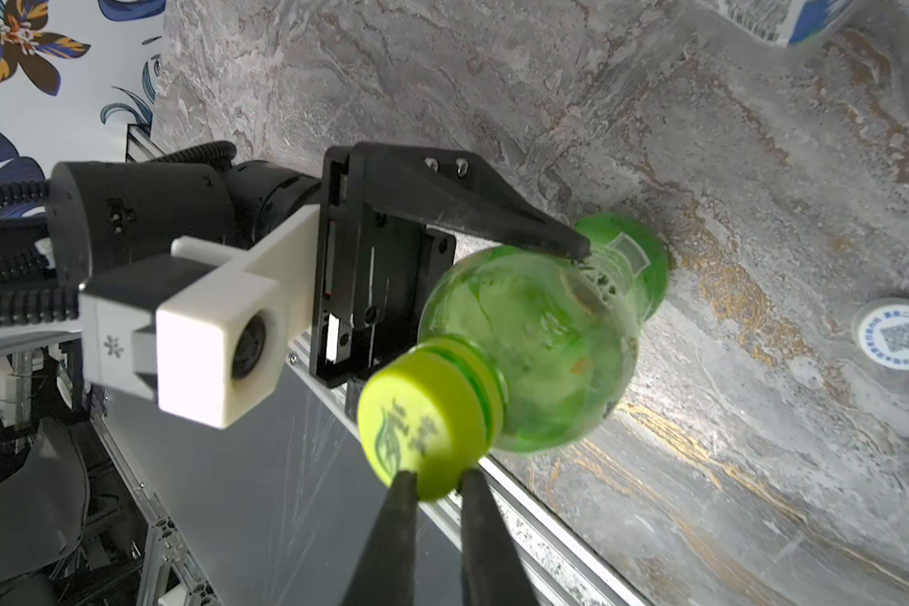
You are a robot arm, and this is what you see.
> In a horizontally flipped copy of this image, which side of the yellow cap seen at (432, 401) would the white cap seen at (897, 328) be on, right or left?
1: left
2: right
1
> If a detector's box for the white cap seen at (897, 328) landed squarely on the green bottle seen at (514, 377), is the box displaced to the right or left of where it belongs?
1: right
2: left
2
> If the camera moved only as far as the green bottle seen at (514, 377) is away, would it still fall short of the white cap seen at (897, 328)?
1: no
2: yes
2
